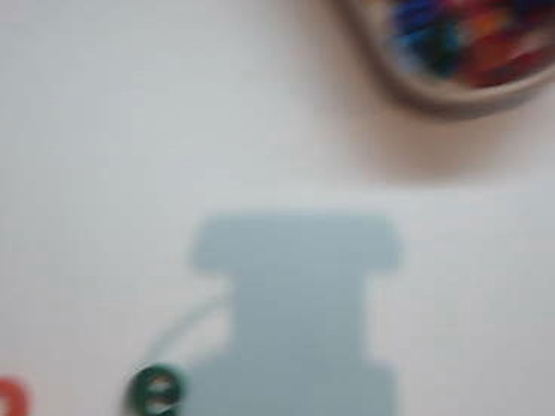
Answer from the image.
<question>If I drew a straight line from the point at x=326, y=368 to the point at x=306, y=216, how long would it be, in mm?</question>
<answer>Just about 68 millimeters.</answer>
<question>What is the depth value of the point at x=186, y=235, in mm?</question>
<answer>Around 303 millimeters.</answer>
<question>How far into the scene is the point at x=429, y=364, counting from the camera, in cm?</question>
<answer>About 29.3 centimeters from the camera.</answer>
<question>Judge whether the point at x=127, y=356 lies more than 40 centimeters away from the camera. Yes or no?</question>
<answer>no</answer>
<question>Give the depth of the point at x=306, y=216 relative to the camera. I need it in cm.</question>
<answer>30.7 centimeters, roughly.</answer>
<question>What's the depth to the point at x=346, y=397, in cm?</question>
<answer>Somewhere near 28.9 centimeters.</answer>
